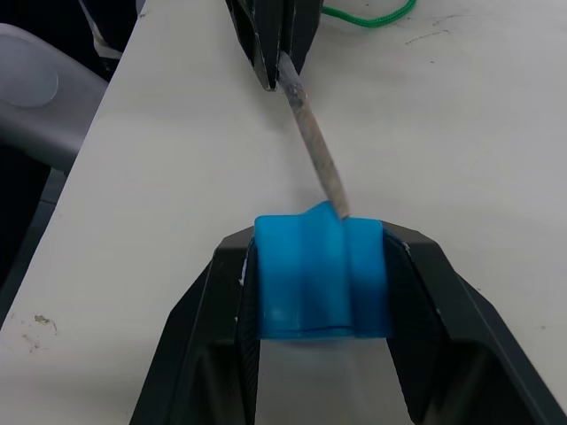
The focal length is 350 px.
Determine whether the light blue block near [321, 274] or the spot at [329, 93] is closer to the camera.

the light blue block near [321, 274]

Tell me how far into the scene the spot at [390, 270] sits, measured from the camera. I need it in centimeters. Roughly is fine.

8 centimeters

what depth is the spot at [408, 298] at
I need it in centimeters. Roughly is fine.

7 centimeters

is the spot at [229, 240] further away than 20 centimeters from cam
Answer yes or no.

no

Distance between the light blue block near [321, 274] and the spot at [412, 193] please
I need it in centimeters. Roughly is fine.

5 centimeters

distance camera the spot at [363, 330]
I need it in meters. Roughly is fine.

0.07 meters

